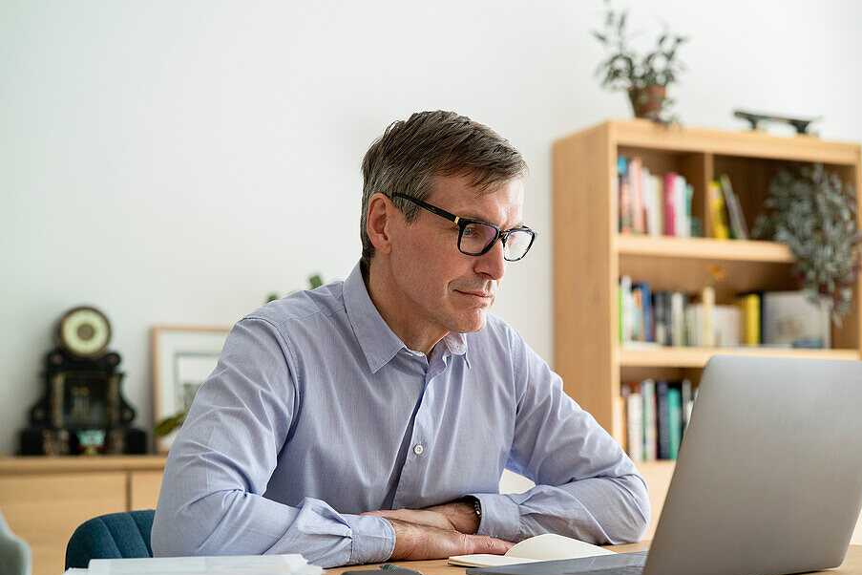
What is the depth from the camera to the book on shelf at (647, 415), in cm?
385.4
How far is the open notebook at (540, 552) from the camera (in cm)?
122.0
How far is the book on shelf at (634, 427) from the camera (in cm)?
379.3
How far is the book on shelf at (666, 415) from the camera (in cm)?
388.9
